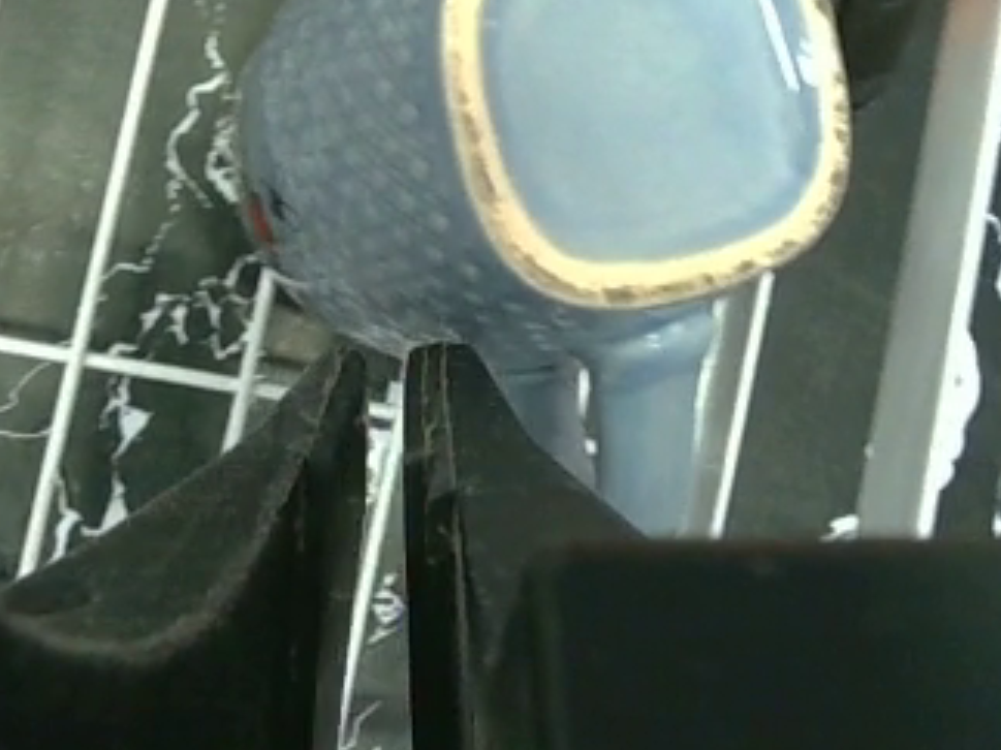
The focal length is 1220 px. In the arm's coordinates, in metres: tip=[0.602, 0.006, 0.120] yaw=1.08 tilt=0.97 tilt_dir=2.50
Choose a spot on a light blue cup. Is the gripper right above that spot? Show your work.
Light blue cup: at (546, 116)
Where the gripper would land: (380, 364)
Gap right in the picture ≈ 0.009 m
Gap up in the picture ≈ 0.025 m
Picture right, in the arm's axes = (cos(yaw), sin(yaw)) = (cos(1.08), sin(1.08)) = (0.471, 0.882)
Picture up, in the arm's axes = (-sin(yaw), cos(yaw)) = (-0.882, 0.471)
Move = gap right × picture right + gap up × picture up = 0.009 × (0.471, 0.882) + 0.025 × (-0.882, 0.471) = (-0.018, 0.020) m
Target = tip + move = (0.602, 0.006) + (-0.018, 0.020) = (0.584, 0.026) m
Distance to move = √((-0.018)² + 0.020²) = 0.027 m
Lined up (within 0.02 m)? 0.027 ≥ 0.02, so no
